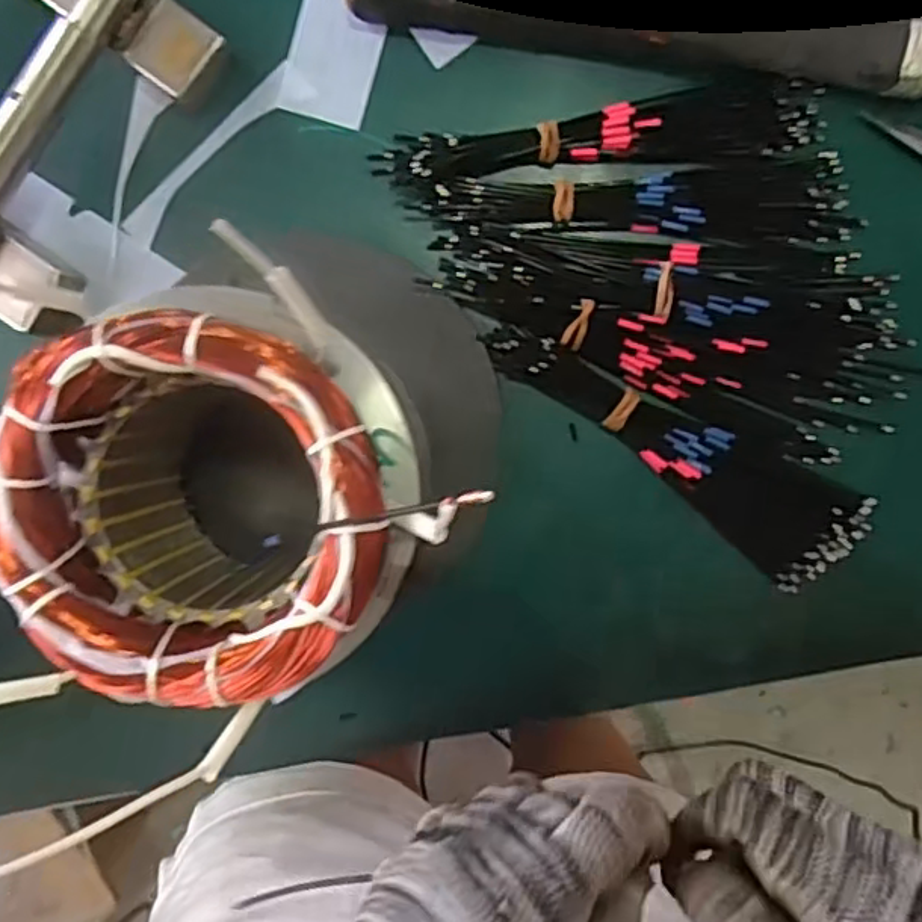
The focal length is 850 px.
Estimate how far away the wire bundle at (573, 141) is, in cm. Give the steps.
Edges: (370, 156), (819, 113)
Physical size ~ 22.3 cm
Size in the image = sqrt((819 - 370)**2 + (156 - 113)**2) = 451 px
Depth = focal length * physical size / size in the image = 850 * 22.3 / 451 = 42.0 cm
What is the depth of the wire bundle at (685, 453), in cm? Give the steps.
Edges: (481, 340), (869, 533)
Physical size ~ 21.8 cm
Size in the image = sqrt((869 - 481)**2 + (533 - 340)**2) = 433 px
Depth = focal length * physical size / size in the image = 850 * 21.8 / 433 = 42.8 cm
